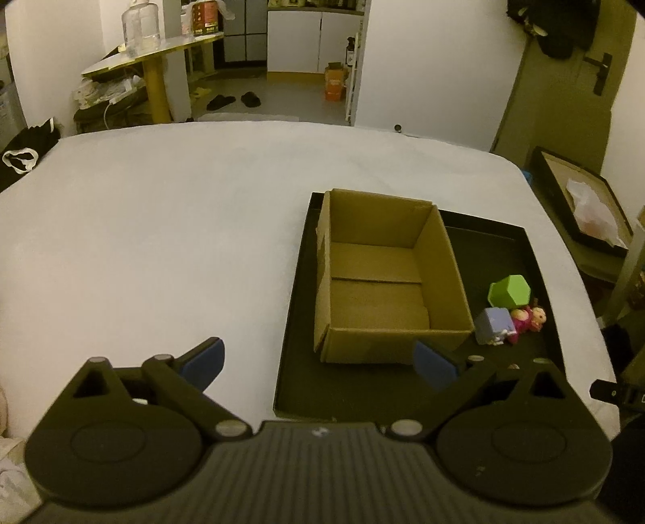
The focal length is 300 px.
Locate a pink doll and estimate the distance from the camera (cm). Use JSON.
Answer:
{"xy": [527, 318], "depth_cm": 35.7}

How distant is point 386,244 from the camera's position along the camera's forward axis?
431mm

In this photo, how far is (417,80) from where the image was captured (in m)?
1.333

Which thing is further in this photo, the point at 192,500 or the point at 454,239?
the point at 454,239

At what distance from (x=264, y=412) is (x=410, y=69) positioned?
5.476 ft

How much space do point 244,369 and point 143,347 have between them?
13.9 cm

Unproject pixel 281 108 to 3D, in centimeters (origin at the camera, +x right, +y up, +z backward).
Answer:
(-26.6, 113.9, -188.1)

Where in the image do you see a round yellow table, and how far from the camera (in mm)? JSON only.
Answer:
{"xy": [152, 68], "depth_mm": 777}

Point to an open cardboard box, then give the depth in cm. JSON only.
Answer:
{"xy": [386, 279], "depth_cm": 40.3}

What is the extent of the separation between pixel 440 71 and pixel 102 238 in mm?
1677

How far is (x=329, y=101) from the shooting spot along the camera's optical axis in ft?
6.605

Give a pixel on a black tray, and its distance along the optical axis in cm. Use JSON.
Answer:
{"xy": [298, 363], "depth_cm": 33.3}

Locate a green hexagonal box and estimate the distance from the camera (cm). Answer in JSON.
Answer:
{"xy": [510, 290], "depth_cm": 35.7}

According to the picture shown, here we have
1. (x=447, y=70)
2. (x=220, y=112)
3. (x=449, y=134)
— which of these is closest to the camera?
(x=447, y=70)

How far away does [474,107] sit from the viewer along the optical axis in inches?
54.79

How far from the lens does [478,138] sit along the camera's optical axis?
5.089 feet

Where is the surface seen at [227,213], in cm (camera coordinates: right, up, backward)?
(-15.5, 9.7, -48.9)

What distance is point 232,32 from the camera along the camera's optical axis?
2.321m

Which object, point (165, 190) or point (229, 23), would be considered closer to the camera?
point (165, 190)

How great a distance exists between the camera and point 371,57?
4.136 feet

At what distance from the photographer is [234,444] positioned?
2.08 inches

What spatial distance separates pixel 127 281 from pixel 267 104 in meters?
1.962

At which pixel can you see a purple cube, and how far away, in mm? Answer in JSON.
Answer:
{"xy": [494, 324], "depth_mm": 336}
